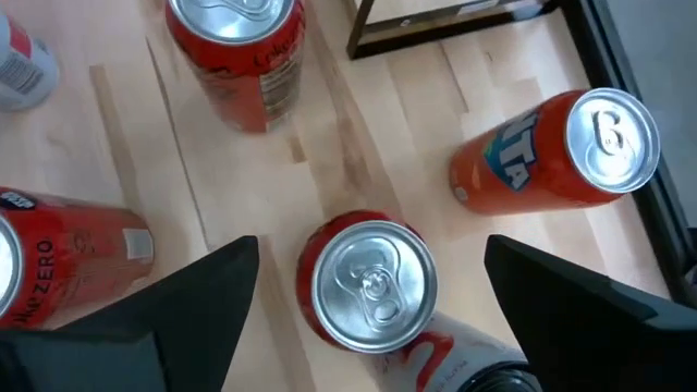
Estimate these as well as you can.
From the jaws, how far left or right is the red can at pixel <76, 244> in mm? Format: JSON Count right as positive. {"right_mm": -129}
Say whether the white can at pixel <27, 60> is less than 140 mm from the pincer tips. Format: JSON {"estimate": false}
